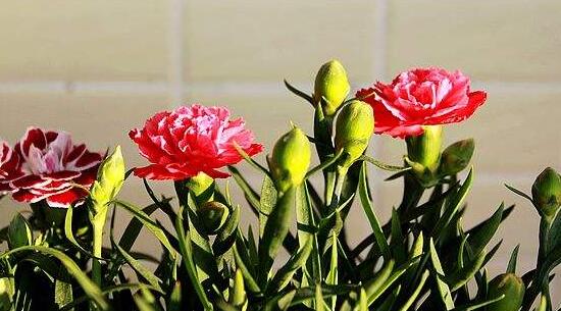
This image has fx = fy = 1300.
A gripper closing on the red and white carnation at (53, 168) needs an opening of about 0.04 metres.
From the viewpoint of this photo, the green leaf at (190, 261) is 0.45 metres away.
